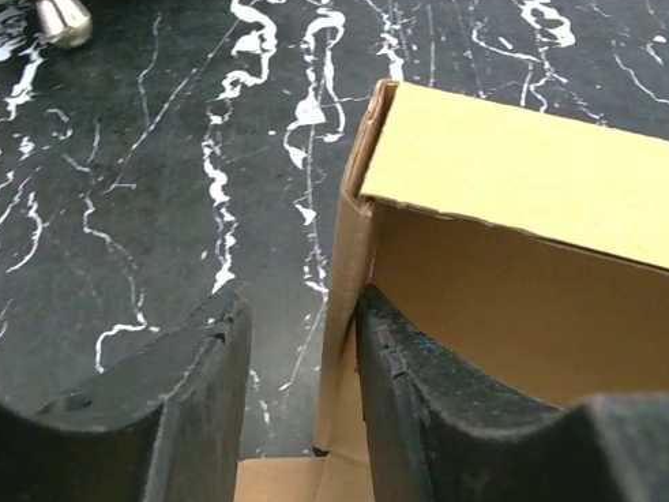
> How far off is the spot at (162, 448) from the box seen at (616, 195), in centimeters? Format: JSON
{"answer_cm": 8.4}
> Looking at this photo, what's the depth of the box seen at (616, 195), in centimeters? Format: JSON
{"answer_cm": 10.3}
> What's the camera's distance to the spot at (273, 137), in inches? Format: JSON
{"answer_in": 10.9}
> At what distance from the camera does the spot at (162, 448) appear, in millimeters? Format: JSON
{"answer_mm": 66}
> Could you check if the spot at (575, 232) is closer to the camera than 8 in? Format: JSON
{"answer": true}
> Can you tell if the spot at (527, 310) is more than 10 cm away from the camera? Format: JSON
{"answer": true}
